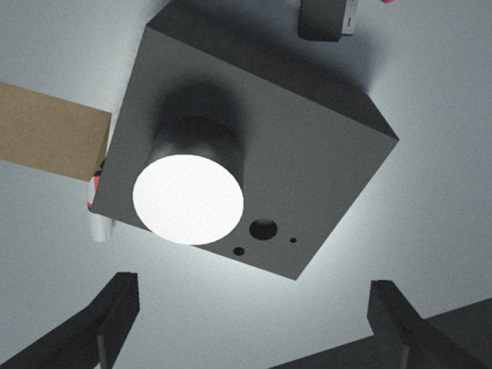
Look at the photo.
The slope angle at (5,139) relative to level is 46°.
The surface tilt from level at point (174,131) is 90°.
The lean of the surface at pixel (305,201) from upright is 90°.
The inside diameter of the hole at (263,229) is 1.9 centimeters.
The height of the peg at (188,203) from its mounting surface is 4.3 centimeters.
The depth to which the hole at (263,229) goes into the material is 1.2 centimeters.
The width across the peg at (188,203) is 5.3 centimeters.
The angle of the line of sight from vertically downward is 33°.
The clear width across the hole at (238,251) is 0.8 centimeters.
